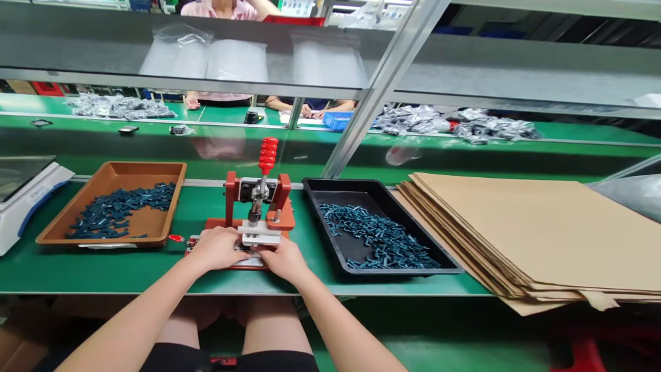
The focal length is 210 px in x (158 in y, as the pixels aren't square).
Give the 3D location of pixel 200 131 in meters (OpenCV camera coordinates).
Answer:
(-0.890, -0.544, 1.351)

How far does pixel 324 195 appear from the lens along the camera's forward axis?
0.764 metres

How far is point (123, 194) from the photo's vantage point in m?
0.429

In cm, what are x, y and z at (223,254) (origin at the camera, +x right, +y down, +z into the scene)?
(-17.4, 15.7, 31.9)

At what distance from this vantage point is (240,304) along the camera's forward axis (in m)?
0.782

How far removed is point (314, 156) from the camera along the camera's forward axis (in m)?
1.756

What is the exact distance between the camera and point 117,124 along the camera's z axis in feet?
3.028

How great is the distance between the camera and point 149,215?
0.417m

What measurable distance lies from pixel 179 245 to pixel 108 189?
34.8 centimetres

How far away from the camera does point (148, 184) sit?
1.643 feet

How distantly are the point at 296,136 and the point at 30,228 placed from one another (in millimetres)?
1170

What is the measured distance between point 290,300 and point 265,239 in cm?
30.0

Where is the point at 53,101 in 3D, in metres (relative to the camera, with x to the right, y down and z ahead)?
(-4.289, -1.909, 2.188)

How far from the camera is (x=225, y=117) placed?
54.03 inches

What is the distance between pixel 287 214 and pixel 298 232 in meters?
0.185

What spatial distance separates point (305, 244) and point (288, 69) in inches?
22.10

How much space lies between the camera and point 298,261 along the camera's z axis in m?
0.385
